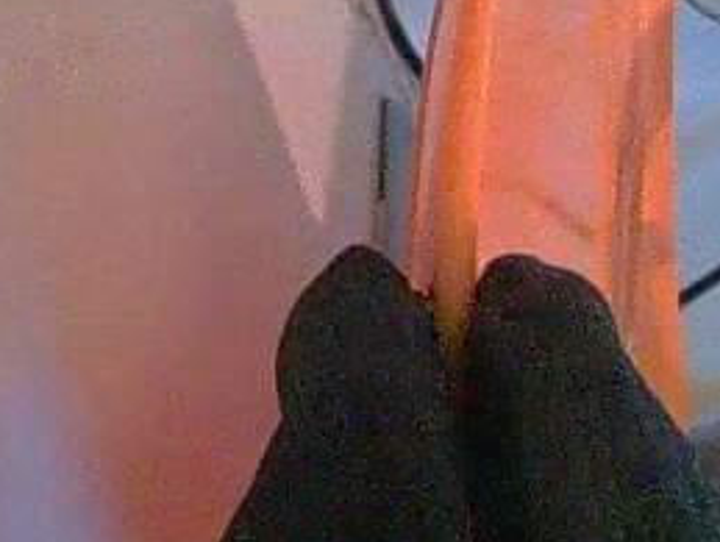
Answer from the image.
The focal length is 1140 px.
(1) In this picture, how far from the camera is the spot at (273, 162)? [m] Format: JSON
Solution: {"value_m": 0.287}
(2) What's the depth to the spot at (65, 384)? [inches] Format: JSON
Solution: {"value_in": 6.5}
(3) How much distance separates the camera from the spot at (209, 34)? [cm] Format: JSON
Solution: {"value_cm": 27.2}
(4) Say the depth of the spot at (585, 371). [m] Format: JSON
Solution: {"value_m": 0.078}
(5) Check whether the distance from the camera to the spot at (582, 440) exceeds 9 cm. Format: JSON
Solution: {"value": false}
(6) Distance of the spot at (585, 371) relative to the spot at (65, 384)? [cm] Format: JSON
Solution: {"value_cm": 10.7}
